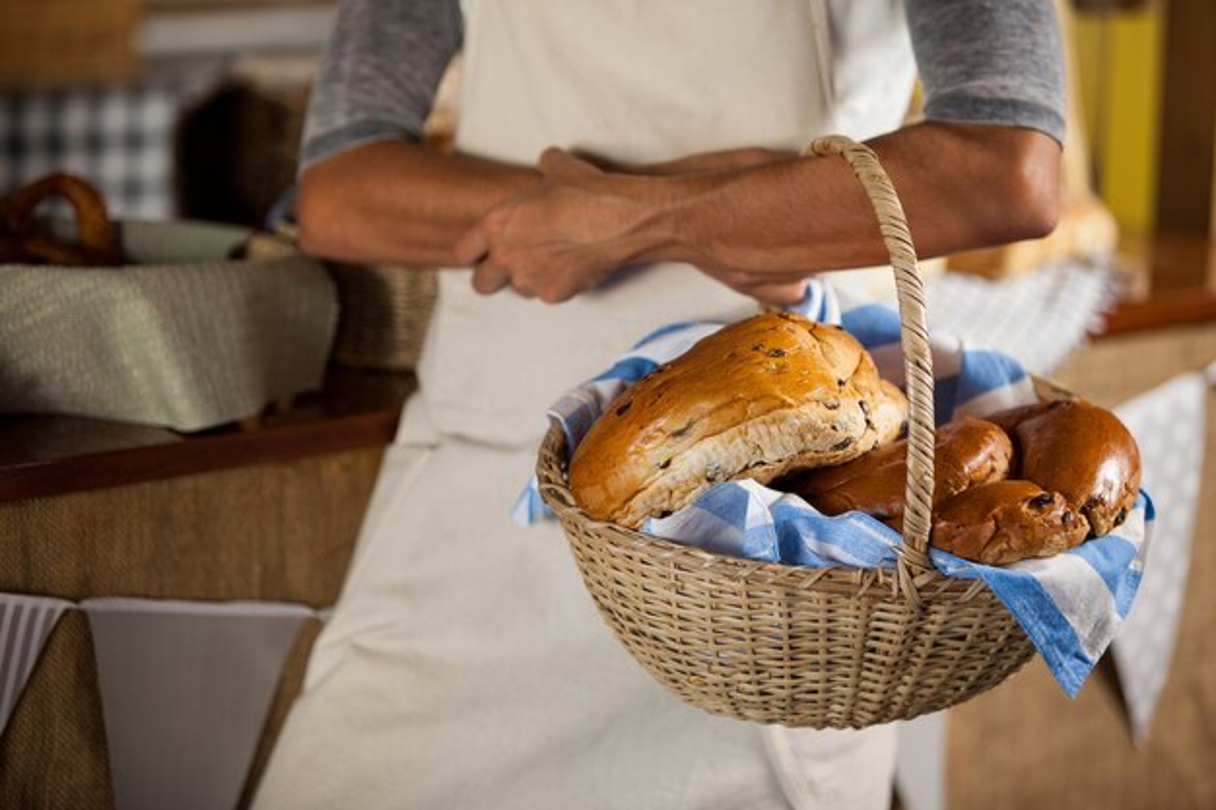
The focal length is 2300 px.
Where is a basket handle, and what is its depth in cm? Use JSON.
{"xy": [910, 346], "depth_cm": 138.6}
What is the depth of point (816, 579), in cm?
138.4
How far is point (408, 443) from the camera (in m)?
1.944
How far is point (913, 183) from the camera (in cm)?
159.9
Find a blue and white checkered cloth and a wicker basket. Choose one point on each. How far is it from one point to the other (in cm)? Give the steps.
Blue and white checkered cloth: pixel (853, 539), depth ≈ 140.6 cm
Wicker basket: pixel (807, 608), depth ≈ 139.9 cm
Gap across the image ≈ 5.1 cm
Depth gap = 140.6 - 139.9 = 0.7 cm
Total distance = sqrt(gap across the image^2 + depth gap^2) = sqrt(5.1^2 + 0.7^2) = 5.1 cm
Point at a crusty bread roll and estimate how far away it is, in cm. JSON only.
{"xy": [733, 418], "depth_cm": 142.8}
